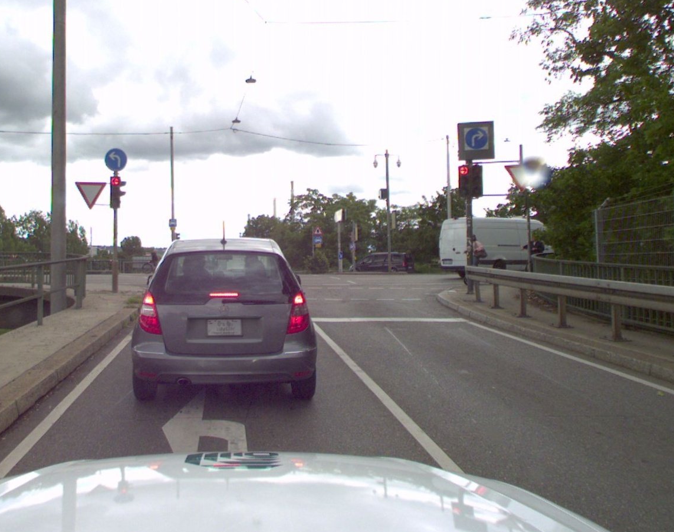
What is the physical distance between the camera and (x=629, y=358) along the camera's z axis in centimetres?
767

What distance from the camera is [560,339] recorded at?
9075 millimetres

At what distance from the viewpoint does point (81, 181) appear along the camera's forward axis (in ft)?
46.1

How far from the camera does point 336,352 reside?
7851 mm

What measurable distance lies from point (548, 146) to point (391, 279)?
748 centimetres

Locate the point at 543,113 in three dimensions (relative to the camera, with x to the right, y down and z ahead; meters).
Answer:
(6.74, -5.16, 20.98)

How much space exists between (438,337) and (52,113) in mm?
8504

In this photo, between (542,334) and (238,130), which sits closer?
(542,334)

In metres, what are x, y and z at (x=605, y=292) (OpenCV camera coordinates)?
(3.61, 0.34, 8.96)

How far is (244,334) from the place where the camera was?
5309 millimetres

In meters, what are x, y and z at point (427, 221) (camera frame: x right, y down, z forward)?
(7.66, -4.09, 54.29)

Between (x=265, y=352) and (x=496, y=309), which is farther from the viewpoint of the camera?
(x=496, y=309)

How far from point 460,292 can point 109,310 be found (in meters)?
9.90

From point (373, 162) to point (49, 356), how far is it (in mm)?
25160

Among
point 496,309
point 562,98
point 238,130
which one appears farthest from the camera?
point 238,130

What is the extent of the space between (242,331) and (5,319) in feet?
49.6

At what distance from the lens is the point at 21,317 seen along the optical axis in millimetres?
16684

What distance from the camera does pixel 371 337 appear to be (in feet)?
30.3

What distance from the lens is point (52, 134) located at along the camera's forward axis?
10.7 metres

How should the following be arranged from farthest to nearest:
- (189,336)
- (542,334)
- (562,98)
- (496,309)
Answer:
(562,98) → (496,309) → (542,334) → (189,336)

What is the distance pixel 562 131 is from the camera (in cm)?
2158

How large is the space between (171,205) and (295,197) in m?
33.4

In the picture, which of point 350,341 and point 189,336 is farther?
point 350,341
